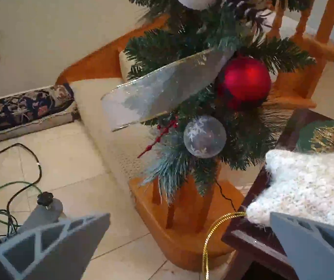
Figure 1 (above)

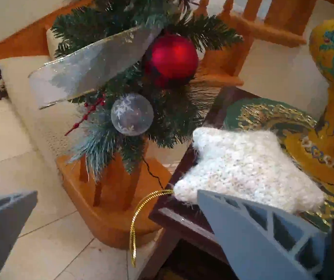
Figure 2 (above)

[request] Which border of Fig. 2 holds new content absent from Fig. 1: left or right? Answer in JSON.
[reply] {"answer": "right"}
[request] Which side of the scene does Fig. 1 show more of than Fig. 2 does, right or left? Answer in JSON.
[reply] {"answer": "left"}
